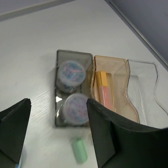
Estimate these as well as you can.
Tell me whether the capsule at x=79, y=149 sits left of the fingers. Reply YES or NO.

NO

